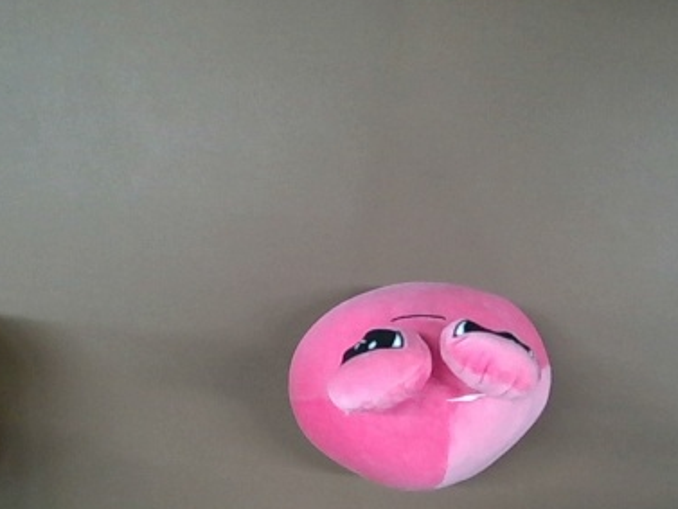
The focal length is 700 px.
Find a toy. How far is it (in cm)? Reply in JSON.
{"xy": [419, 387], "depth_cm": 39.0}
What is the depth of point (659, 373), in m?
0.57
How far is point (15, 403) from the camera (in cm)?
58.4
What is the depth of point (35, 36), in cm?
53.7
